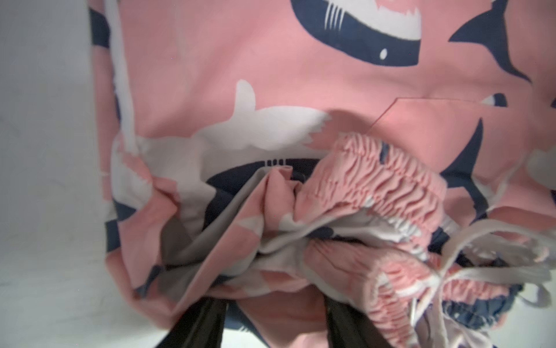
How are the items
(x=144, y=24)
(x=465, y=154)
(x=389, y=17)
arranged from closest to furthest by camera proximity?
(x=144, y=24), (x=389, y=17), (x=465, y=154)

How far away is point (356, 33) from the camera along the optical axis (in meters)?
0.092

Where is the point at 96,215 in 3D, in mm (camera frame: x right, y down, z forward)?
(-66, 15, 71)

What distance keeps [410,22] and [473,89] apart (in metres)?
0.056

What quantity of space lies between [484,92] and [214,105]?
6.12 inches

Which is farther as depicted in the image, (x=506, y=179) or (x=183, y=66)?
(x=506, y=179)

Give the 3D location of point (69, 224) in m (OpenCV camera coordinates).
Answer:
(-0.074, 0.018, 0.069)

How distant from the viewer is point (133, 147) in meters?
0.071

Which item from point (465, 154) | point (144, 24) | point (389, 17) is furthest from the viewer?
point (465, 154)

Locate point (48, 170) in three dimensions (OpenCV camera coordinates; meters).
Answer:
(-0.077, 0.000, 0.065)

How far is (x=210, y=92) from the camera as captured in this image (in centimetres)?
7.7

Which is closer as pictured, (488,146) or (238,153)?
(238,153)

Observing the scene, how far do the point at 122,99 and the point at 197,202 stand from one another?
0.142 ft

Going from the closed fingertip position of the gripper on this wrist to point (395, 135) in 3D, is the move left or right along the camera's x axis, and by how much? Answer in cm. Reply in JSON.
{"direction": "right", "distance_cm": 6.3}

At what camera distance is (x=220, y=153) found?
3.26 inches

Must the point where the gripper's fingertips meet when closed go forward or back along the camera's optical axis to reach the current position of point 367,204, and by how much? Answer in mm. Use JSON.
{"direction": "back", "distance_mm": 20}

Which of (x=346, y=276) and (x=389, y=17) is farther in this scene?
(x=389, y=17)

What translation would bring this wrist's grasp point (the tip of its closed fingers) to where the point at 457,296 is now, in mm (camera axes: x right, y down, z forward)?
(102, 16, 14)

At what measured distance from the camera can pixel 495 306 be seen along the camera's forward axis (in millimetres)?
109

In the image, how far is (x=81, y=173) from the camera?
2.67 inches

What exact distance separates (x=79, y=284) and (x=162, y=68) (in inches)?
3.22

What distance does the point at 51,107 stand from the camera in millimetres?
63

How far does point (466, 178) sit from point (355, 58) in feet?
0.327

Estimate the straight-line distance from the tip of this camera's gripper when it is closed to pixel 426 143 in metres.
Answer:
0.107

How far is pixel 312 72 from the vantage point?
89 millimetres

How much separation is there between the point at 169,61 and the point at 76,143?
1.63 inches

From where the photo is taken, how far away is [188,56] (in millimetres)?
72
